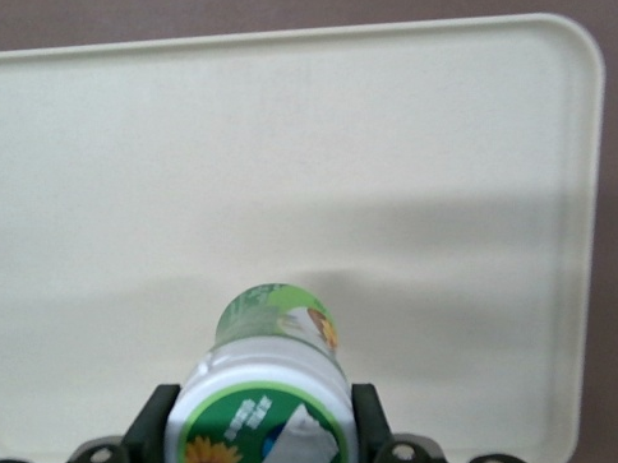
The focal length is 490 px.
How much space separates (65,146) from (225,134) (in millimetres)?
91

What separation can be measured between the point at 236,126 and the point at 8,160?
0.439ft

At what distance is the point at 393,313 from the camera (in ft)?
0.95

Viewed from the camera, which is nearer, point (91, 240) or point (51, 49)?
point (51, 49)

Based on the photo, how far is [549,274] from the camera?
0.918 ft

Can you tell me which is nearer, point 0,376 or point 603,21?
point 603,21

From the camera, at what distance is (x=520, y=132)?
26.4cm

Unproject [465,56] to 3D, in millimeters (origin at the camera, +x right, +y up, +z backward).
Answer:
(81, 91, -257)

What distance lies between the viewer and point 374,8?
255 mm

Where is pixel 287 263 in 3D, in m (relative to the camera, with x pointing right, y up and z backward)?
(-0.012, -0.018, -0.284)

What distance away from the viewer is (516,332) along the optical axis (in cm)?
28.8

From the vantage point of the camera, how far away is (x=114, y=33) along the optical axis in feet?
0.86

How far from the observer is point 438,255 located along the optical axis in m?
0.28

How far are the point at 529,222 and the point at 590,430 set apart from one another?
5.50 inches

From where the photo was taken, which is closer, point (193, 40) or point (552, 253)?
point (193, 40)

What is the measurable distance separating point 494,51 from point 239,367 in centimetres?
21.4

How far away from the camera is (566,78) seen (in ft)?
0.84
